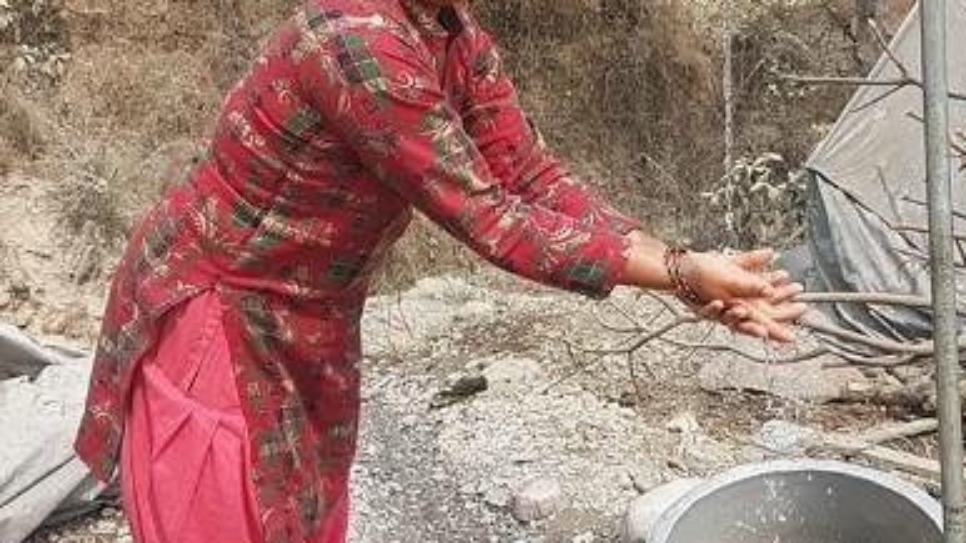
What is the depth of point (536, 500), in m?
2.86
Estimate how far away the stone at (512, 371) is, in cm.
358.0
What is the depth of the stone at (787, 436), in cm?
321.9
